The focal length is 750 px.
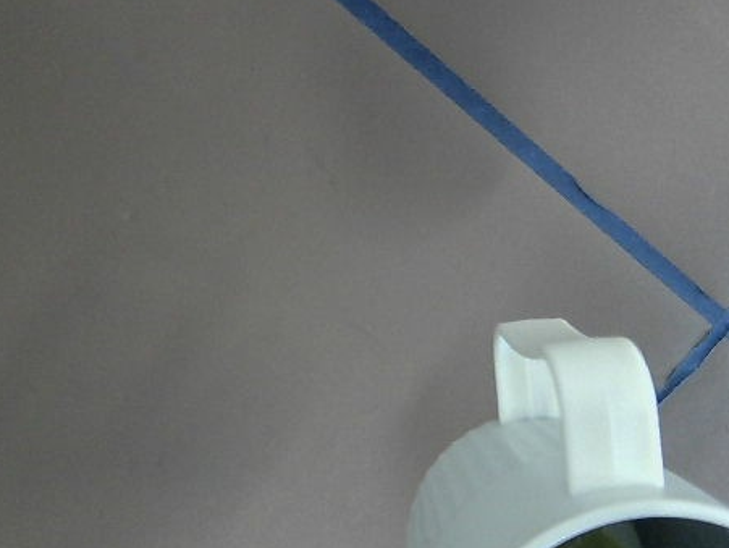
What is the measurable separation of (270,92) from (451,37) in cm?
8.3

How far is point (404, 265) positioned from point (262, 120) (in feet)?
0.304

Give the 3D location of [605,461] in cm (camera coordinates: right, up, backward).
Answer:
(4.6, -3.6, -14.3)

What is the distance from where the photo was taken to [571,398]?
145 millimetres

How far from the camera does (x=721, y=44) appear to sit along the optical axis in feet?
1.113

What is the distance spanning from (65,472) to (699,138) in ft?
1.115

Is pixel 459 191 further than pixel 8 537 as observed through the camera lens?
No

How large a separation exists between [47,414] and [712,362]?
326 mm

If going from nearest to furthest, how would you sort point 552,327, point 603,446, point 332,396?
point 603,446 → point 552,327 → point 332,396

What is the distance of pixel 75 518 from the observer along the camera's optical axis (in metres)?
0.369

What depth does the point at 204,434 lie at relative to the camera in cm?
36.5

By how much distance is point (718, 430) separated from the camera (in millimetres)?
387

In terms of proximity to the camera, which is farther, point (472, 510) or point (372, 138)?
point (372, 138)

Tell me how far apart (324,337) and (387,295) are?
0.036m

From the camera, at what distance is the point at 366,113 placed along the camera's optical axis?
0.335m

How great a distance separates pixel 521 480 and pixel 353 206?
20.9 centimetres

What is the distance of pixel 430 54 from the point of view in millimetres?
331

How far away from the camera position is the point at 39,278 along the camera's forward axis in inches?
13.45

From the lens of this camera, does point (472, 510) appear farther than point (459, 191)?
No

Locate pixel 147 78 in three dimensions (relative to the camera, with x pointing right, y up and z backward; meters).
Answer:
(-0.093, 0.084, -0.324)

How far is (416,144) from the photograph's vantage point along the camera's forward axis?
0.340 metres

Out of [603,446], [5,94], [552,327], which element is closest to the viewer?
[603,446]

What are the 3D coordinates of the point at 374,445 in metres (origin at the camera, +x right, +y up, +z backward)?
(0.005, -0.085, -0.373)
